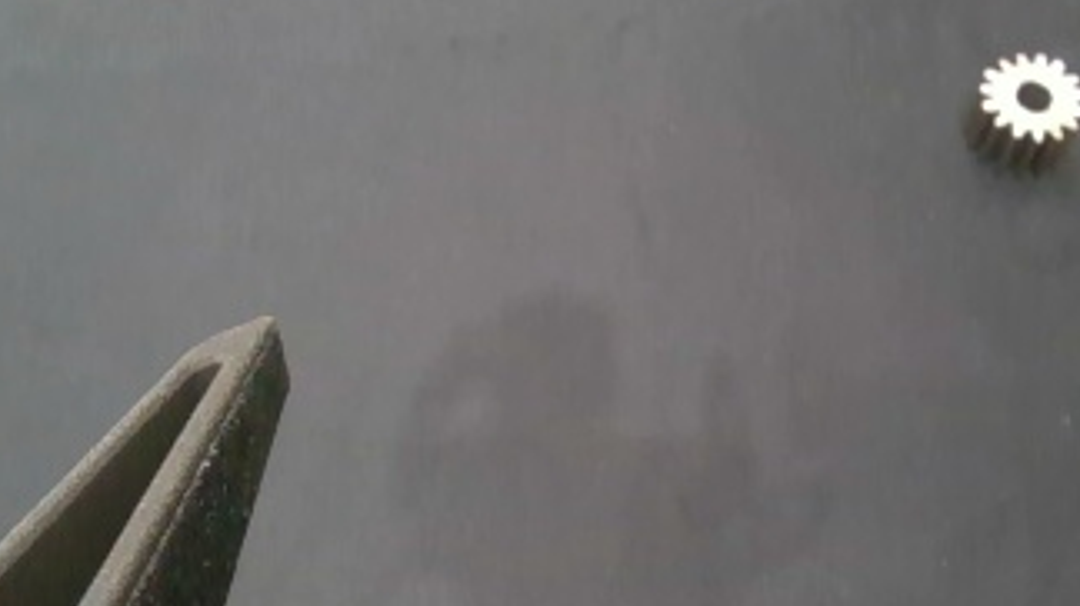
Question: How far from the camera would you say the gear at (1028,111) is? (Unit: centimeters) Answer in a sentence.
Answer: The gear at (1028,111) has a depth from the camera of 43.2 centimeters.

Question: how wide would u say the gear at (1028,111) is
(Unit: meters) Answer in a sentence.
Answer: For the gear at (1028,111), the width is 0.040 meters.

